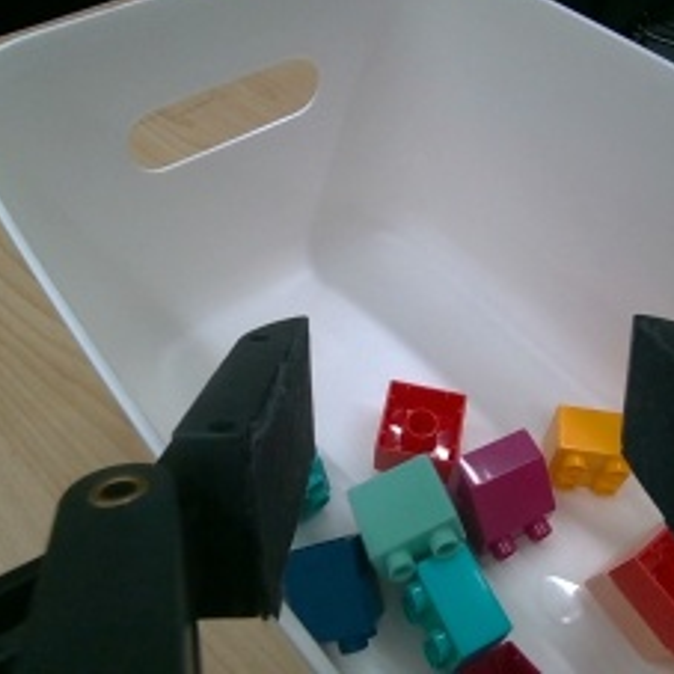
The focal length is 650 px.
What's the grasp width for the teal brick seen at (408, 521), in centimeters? Roughly 3.0 centimeters.
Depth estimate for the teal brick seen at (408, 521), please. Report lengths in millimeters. Close to 206 millimeters.
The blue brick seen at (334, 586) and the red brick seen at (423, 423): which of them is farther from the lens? It's the red brick.
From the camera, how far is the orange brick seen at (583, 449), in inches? That's 9.4 inches.
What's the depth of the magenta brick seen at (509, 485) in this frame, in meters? The camera is 0.229 meters from the magenta brick seen at (509, 485).
